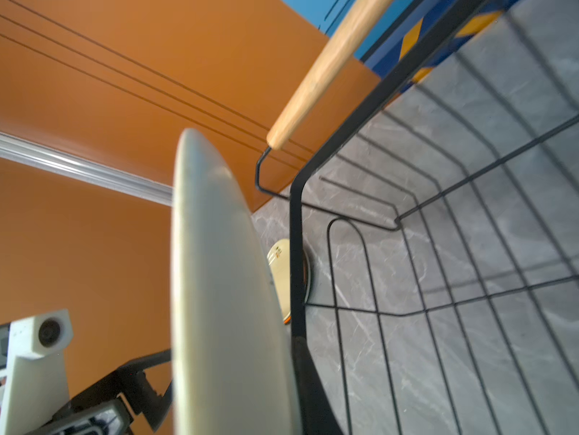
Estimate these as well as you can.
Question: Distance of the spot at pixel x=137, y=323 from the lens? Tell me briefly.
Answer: The estimated depth of the spot at pixel x=137, y=323 from the camera is 0.631 meters.

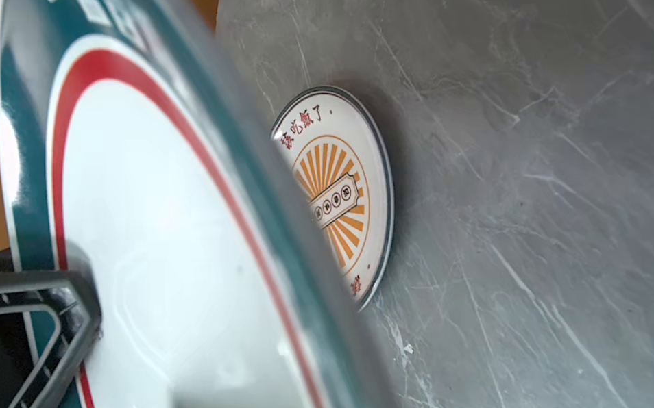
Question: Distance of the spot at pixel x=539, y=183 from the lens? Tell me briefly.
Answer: The estimated depth of the spot at pixel x=539, y=183 from the camera is 0.255 meters.

